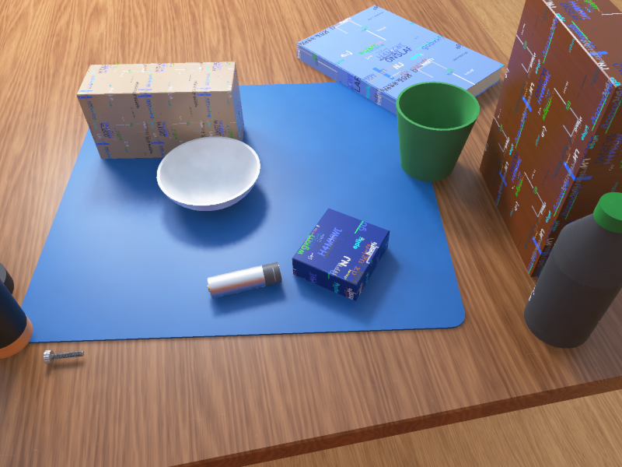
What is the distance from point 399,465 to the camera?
1119mm

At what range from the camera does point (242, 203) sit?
0.636 m

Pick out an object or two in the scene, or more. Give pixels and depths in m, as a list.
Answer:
- bolt (51, 356): 0.503 m
- battery (244, 280): 0.540 m
- box (159, 106): 0.634 m
- bowl (208, 173): 0.665 m

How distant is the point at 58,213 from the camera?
0.630 meters

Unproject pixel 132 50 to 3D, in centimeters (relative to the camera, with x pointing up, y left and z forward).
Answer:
(28.1, 27.5, 86.4)

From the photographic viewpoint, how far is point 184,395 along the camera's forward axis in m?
0.484

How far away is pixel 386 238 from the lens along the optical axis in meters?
0.569

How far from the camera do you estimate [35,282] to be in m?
0.566

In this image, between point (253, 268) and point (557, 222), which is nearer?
point (557, 222)

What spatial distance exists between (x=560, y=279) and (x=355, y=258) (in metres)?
0.183

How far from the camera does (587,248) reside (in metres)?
0.430

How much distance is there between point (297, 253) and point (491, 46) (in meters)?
0.518

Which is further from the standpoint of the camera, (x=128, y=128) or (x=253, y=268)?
(x=128, y=128)

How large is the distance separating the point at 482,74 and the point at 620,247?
1.333 feet

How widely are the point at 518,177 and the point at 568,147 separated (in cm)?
10.1

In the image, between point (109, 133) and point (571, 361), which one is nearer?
point (571, 361)

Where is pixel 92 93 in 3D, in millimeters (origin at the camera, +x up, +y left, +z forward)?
(156, 242, 623)

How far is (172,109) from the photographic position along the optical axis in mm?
637
